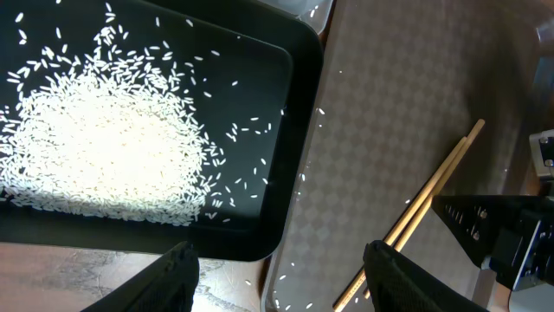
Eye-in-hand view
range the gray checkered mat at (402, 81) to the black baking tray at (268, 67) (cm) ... 14.2
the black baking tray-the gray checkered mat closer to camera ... black baking tray
